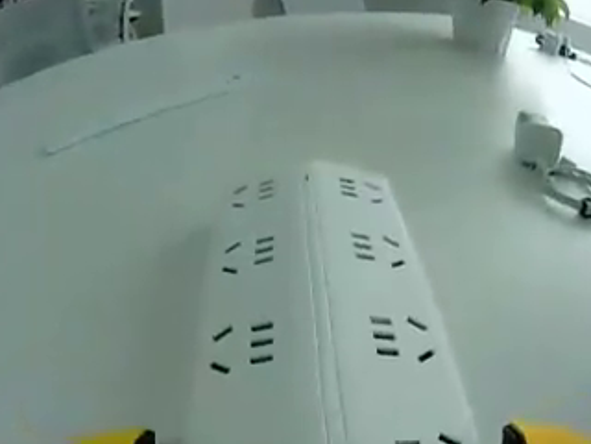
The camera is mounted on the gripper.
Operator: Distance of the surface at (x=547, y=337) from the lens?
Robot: 14.8 centimeters
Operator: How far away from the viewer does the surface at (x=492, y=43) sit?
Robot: 68.3 centimeters
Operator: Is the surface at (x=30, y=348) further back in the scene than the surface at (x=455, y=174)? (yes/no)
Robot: no
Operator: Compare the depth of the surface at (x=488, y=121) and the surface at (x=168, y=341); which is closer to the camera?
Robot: the surface at (x=168, y=341)
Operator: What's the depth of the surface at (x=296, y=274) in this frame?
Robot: 14.3 centimeters
